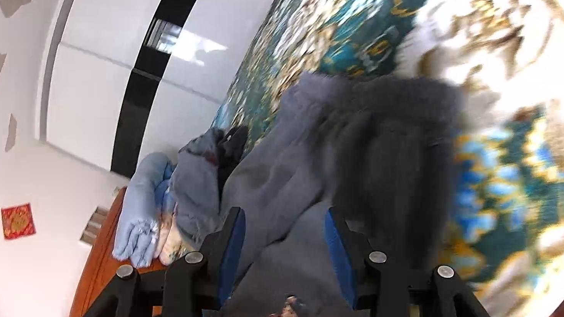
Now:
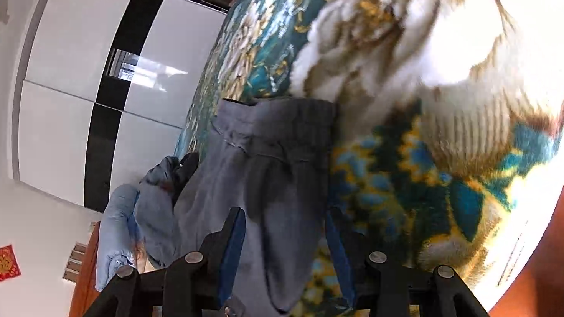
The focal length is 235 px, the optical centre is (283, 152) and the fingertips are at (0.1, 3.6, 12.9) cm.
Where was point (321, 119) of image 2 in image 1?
[453, 105]
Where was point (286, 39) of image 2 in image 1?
[382, 19]
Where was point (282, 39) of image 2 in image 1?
[375, 19]
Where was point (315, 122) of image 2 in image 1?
[446, 107]
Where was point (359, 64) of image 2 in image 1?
[480, 60]
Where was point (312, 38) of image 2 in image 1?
[421, 24]
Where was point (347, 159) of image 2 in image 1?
[475, 149]
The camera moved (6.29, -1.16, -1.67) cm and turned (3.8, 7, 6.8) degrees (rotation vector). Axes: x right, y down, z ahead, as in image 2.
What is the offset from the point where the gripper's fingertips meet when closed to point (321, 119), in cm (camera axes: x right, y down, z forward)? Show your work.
In image 1: (453, 105)
Lens distortion: too large to triangulate
Estimated depth ≈ 15.3 cm
Right of the camera = (x - centre x) × depth / focal length = (321 - 283) × 15.3 / 235 = 2.5 cm
Down from the camera = (y - centre y) × depth / focal length = (119 - 152) × 15.3 / 235 = -2.1 cm
From the fingertips = (right, down, depth) - fingertips = (2.5, -2.1, 15.3) - (0.1, 3.6, 12.9) = (2.4, -5.7, 2.4) cm
Would closing now pinch that exact spot? no
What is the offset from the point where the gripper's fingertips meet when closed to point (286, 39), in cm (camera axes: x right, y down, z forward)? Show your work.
In image 1: (382, 19)
Lens distortion: too large to triangulate
Estimated depth ≈ 26.3 cm
Right of the camera ≈ 0.4 cm
Down from the camera ≈ -13.8 cm
From the fingertips = (right, down, depth) - fingertips = (0.4, -13.8, 26.3) - (0.1, 3.6, 12.9) = (0.3, -17.4, 13.4) cm
Would closing now pinch that exact spot? no
